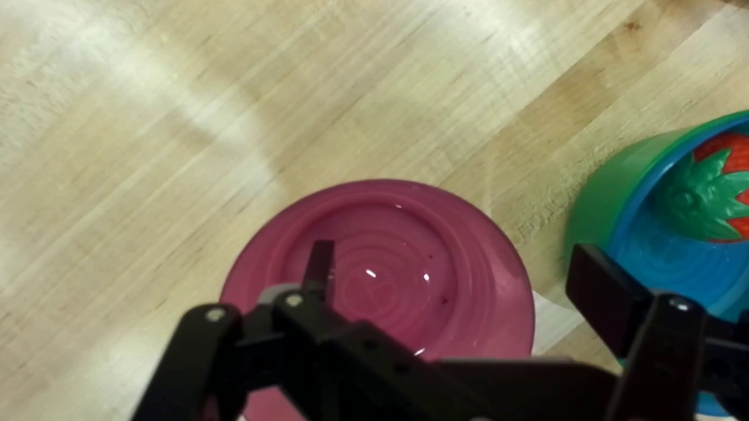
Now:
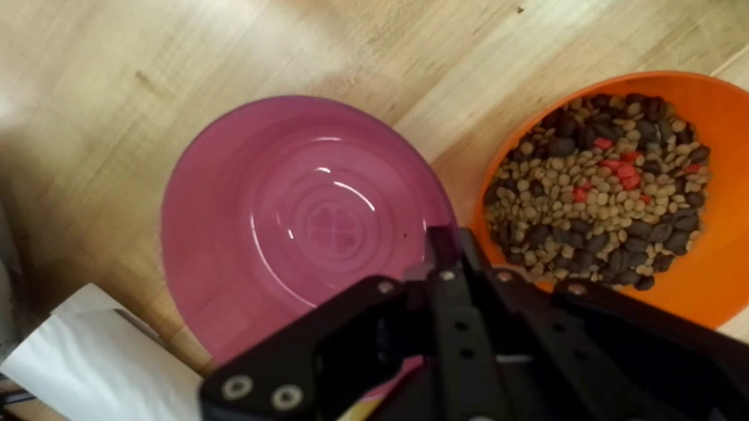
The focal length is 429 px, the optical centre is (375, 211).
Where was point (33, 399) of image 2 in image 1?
out of view
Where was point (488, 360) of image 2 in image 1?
on the gripper
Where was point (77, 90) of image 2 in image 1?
out of view
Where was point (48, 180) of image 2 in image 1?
out of view
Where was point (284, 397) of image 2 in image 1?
on the gripper
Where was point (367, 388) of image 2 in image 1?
on the gripper
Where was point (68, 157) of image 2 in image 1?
out of view
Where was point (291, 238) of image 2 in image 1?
out of view
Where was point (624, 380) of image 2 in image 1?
on the gripper
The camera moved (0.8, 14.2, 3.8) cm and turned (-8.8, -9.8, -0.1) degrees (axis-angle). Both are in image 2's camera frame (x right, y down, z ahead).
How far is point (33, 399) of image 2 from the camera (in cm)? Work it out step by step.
Same point in image 1: out of view, so can't triangulate
Depth ≈ 28.3 cm
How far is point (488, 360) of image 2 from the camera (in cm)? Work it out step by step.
Same point in image 1: it moves with the camera, so can't triangulate
Depth ≈ 8.5 cm
